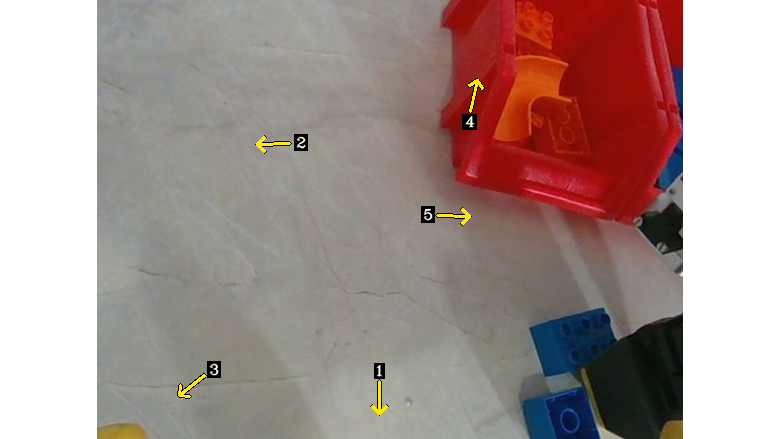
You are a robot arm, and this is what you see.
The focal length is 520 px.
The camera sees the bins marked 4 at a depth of 30.8 centimetres.
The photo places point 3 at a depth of 22.8 centimetres.
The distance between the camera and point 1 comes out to 25.9 centimetres.
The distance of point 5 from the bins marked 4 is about 8.3 centimetres.
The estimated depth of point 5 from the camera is 33.1 centimetres.
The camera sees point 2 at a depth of 29.4 centimetres.
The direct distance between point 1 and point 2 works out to 16.2 centimetres.
